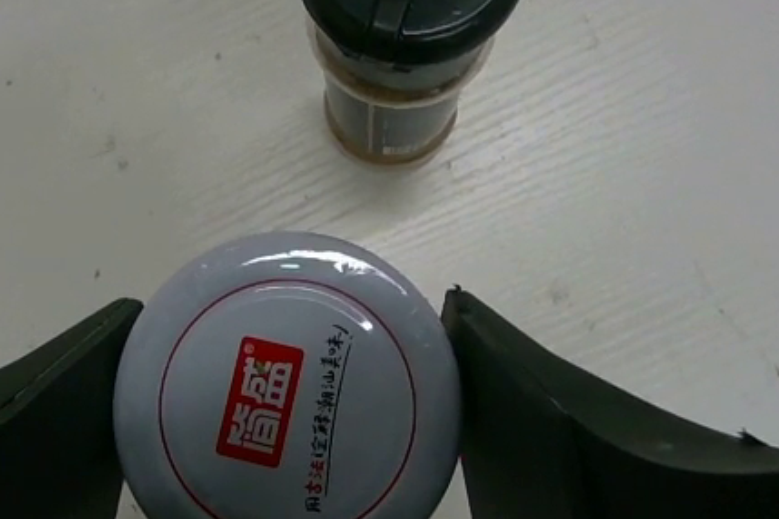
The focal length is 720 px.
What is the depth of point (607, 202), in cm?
21.8
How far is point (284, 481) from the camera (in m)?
0.109
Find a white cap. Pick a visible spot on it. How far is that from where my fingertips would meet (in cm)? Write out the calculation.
Where the fingertips would meet: pixel (293, 313), depth ≈ 14.9 cm
White cap: pixel (287, 403), depth ≈ 11.1 cm
Ahead = object depth - fingertip depth = 11.1 - 14.9 = -3.8 cm
Right of the fingertips ≈ 0.0 cm
Down from the fingertips ≈ 0.9 cm
Total distance = √(ahead² + right² + down²) = √((-3.8)² + 0.0² + 0.9²) = 3.9 cm
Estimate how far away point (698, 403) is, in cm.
20.9
